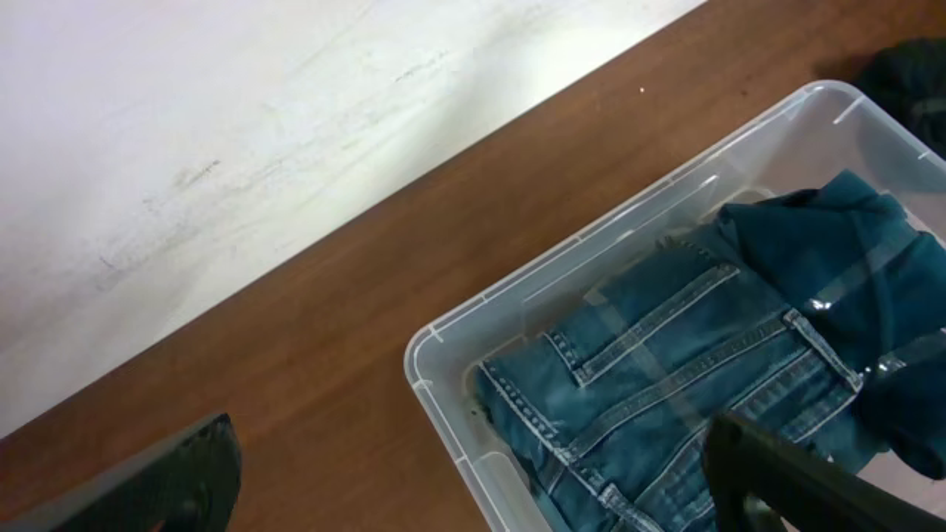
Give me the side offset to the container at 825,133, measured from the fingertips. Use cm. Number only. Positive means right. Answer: 28.0
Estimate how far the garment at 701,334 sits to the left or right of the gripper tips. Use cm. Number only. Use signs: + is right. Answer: 16.3
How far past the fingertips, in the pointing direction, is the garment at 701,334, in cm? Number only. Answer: 21.5
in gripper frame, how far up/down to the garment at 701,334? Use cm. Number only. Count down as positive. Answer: 12.1
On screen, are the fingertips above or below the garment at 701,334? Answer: below
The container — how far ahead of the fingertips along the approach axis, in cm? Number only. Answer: 31.6
